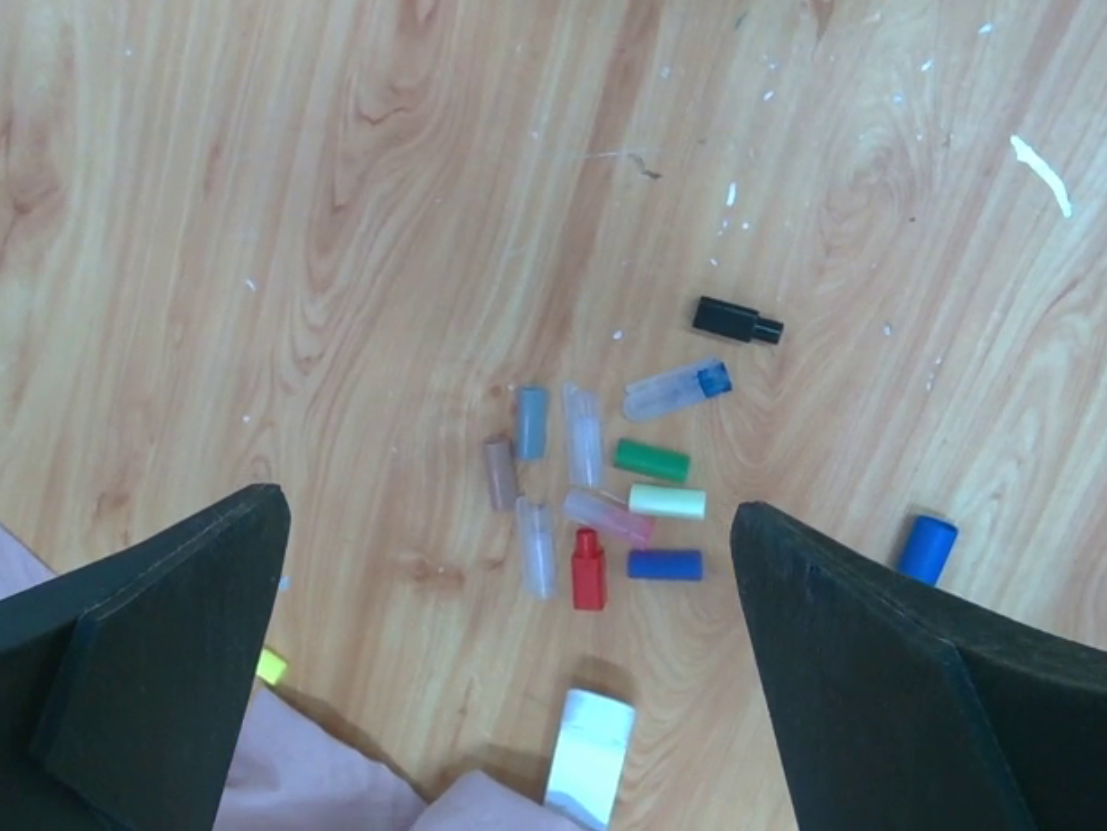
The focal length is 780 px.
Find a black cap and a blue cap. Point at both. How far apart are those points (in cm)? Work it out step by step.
Black cap: at (730, 321), depth ≈ 30.0 cm
Blue cap: at (929, 542), depth ≈ 28.8 cm
Gap in the image plane ≈ 11.0 cm
Depth gap = 30.0 - 28.8 = 1.2 cm
Straight-line distance = √(gap in the image plane² + depth gap²) = √(11.0² + 1.2²) = 11.1 cm
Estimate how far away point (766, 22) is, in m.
0.290
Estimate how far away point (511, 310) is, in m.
0.333
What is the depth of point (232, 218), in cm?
36.4
